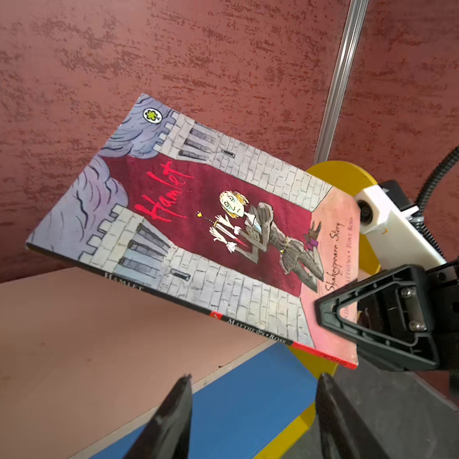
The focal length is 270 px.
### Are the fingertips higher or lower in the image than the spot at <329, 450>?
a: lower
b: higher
b: higher

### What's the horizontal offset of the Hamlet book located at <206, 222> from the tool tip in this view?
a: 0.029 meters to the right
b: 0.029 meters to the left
b: 0.029 meters to the left

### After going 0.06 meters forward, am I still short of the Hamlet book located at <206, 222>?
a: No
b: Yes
b: Yes

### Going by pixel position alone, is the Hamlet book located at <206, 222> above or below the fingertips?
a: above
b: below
a: above

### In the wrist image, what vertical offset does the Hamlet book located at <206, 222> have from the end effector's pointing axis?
0.017 meters up

